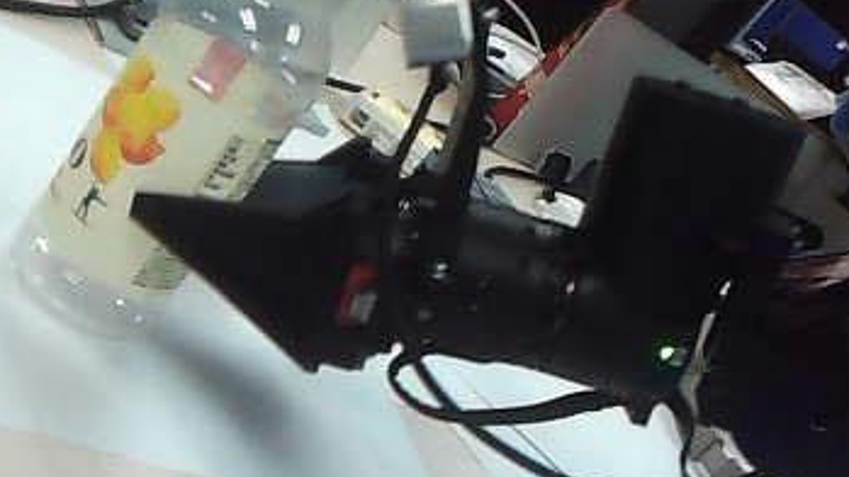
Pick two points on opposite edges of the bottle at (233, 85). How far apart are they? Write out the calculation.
Real size ≈ 6.0 cm
Edges: (148, 28), (294, 126)
Apparent size = √((294 - 148)² + (126 - 28)²) = 176 px
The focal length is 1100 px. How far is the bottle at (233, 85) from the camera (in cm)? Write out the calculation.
Depth = focal length · real size / apparent size = 1100 · 6.0 / 176 = 37.5 cm
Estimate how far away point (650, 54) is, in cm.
102.7
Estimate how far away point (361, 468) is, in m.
0.459
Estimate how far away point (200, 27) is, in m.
0.367
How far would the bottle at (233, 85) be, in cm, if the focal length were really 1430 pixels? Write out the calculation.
Depth = focal length · real size / apparent size = 1430 · 6.0 / 176 = 48.8 cm
